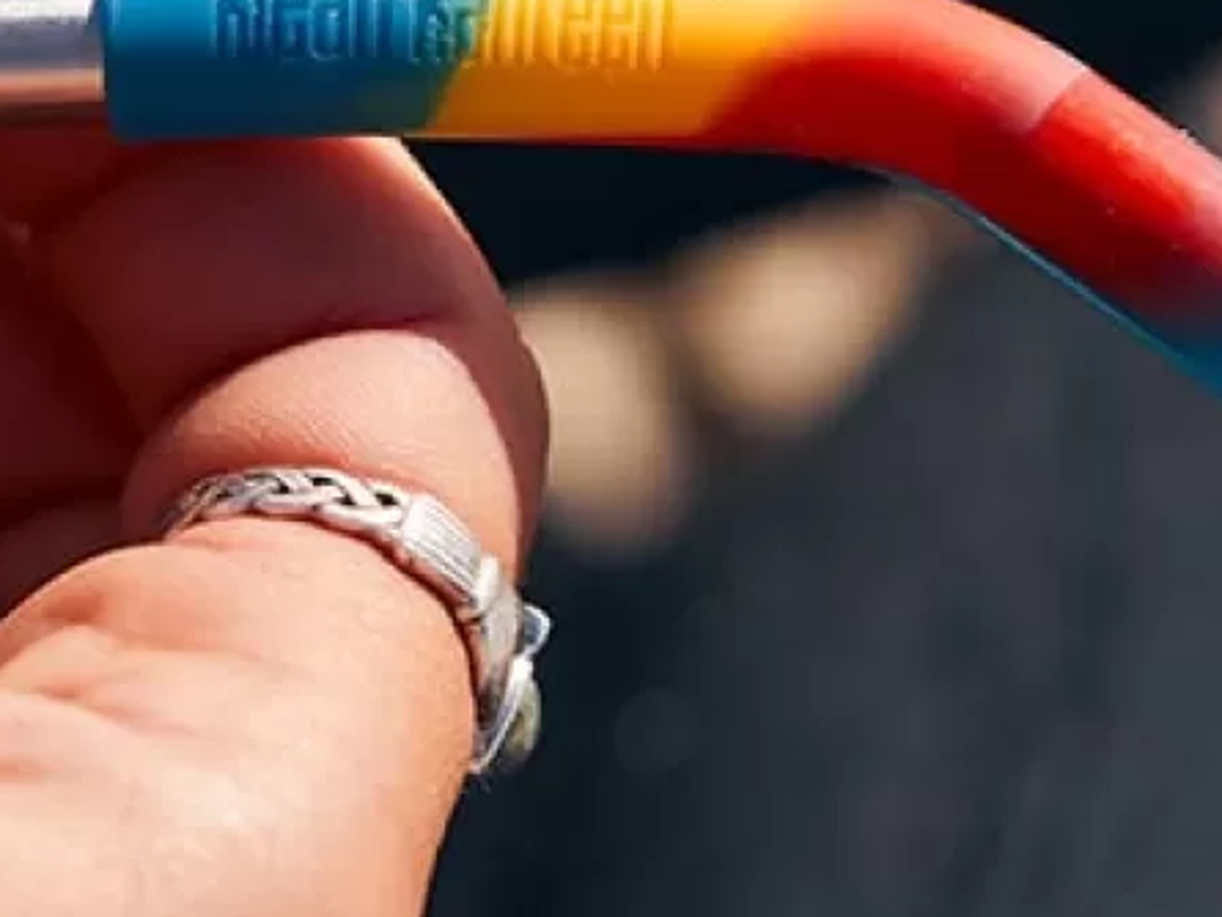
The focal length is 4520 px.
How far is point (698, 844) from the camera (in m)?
0.345
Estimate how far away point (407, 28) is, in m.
0.257
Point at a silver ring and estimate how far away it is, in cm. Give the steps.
Position in the image: (429, 566)
Edges: (267, 465), (542, 690)
Apparent span = √((542 − 267)² + (690 − 465)²) = 355 px
Physical span ≈ 2.0 cm
Distance from the camera = focal length × physical span / apparent span = 4520 × 2.0 / 355 = 25.5 cm
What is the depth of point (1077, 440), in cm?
35.1
